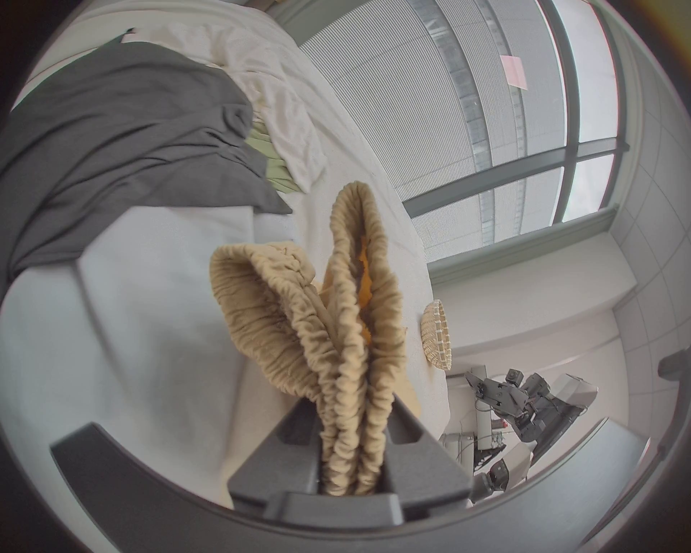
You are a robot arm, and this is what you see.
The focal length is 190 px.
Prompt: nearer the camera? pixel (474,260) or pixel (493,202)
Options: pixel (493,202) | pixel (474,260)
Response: pixel (493,202)

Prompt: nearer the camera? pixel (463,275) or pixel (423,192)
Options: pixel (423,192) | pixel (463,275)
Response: pixel (423,192)

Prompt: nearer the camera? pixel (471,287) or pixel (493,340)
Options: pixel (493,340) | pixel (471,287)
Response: pixel (493,340)

